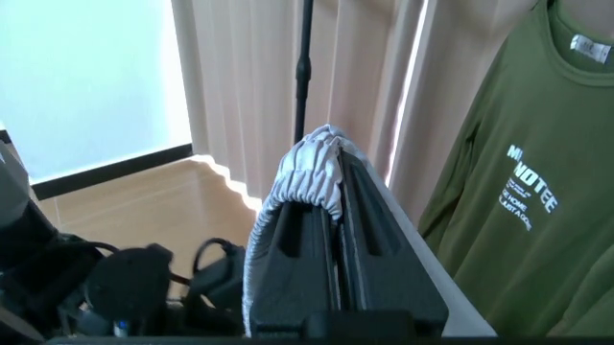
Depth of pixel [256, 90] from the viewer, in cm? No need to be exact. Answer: ~124cm.
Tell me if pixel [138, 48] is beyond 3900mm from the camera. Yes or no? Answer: No.
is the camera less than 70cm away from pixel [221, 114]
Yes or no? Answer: No.
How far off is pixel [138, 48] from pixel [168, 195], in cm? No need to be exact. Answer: ~78cm.
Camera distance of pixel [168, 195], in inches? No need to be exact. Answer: ~67in.
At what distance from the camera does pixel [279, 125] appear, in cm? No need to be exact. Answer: ~125cm.
